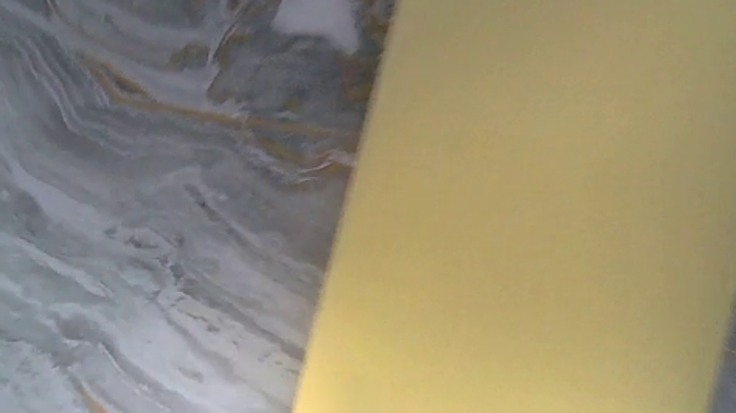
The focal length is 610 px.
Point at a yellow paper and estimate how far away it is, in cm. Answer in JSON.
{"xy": [576, 118], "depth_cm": 15.2}
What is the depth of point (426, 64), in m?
0.150
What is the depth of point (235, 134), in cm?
14.9
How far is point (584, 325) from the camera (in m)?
0.152
